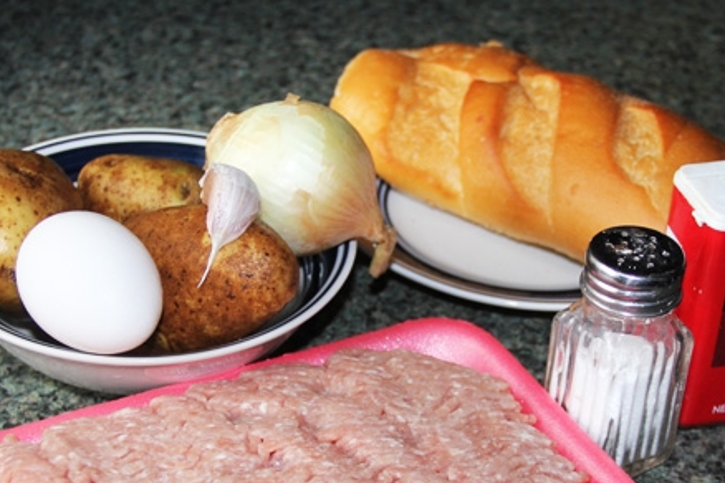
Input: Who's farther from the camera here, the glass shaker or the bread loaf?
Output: The bread loaf is farther.
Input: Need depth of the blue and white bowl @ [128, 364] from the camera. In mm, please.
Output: 673 millimeters from the camera.
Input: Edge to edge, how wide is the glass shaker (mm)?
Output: Around 52 millimeters, I'd say.
